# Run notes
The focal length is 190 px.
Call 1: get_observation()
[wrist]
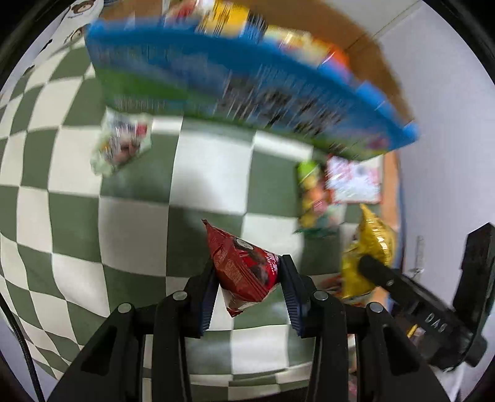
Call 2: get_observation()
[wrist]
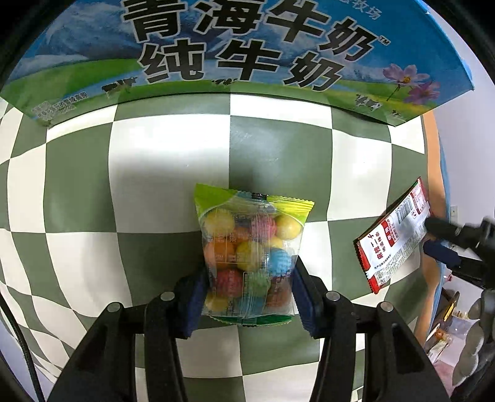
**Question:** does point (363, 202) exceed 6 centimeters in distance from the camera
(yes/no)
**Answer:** Yes.

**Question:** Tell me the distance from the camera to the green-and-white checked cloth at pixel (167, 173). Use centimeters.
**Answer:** 11 centimeters.

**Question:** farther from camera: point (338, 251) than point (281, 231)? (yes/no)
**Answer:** Yes.

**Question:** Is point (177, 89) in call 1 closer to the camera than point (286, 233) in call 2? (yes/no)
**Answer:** No.

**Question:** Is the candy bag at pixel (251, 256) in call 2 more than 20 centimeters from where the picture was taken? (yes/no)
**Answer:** No.

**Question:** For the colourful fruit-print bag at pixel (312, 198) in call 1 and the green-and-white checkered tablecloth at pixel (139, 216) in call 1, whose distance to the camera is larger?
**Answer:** The colourful fruit-print bag.

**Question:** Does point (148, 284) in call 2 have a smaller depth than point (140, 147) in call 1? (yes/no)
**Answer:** Yes.

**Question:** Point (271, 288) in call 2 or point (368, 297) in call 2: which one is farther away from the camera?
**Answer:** Point (368, 297) in call 2.

